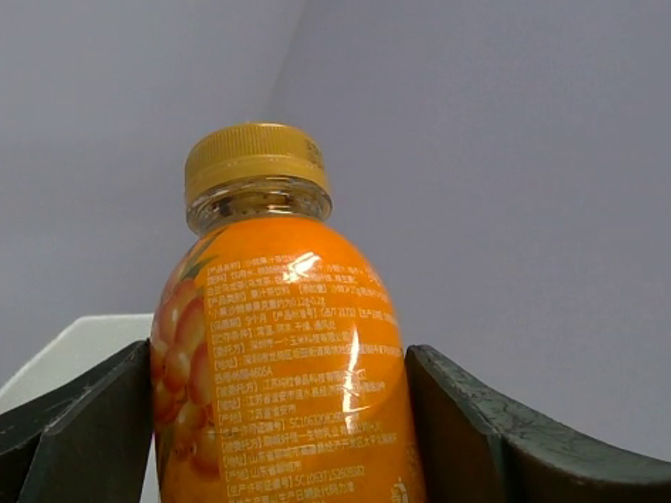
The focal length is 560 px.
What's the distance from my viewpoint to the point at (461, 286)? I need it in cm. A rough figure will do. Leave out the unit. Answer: 50
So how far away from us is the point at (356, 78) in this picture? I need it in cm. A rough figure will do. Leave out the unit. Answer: 53
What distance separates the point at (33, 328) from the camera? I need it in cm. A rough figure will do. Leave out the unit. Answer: 48
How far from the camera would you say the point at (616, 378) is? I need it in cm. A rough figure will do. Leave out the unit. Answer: 44
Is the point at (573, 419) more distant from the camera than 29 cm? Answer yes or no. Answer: Yes
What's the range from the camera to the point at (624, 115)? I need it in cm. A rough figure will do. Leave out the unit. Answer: 42
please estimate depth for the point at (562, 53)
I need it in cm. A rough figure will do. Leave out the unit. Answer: 44
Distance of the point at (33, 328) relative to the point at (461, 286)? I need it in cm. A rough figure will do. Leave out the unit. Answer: 38
